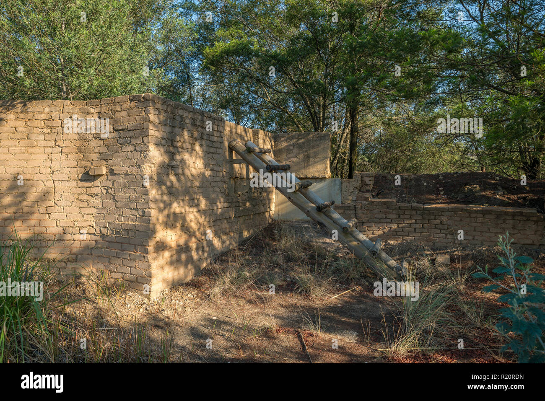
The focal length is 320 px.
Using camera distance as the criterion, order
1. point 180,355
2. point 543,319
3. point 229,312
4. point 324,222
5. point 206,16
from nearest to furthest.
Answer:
point 543,319
point 180,355
point 229,312
point 324,222
point 206,16

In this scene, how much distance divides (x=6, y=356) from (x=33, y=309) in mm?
566

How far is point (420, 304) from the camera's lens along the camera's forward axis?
4.75m

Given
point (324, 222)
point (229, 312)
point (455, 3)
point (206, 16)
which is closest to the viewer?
point (229, 312)

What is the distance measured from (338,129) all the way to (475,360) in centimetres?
1159

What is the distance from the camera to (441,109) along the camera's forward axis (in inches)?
427

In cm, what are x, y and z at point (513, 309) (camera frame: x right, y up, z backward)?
(238, -108, -320)

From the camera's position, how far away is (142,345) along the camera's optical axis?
390 centimetres

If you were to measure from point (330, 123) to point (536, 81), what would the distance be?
327 inches

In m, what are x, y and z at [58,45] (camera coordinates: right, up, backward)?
(-5.59, 4.06, -8.45)

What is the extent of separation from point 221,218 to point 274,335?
3.29 metres

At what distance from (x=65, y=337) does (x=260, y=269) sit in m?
3.56

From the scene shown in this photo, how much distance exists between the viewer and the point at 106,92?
31.1ft

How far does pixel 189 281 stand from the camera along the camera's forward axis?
6145 millimetres

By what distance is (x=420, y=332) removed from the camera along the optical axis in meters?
4.07

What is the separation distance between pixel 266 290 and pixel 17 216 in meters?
4.61

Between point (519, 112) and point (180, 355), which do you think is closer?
point (180, 355)

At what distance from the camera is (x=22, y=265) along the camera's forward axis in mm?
4180

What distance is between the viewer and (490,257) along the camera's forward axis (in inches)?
287

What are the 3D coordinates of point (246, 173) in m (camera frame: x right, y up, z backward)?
(-0.65, 0.69, -8.17)

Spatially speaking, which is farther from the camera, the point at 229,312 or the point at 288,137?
the point at 288,137

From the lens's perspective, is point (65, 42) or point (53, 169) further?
point (65, 42)

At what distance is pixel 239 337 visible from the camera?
173 inches
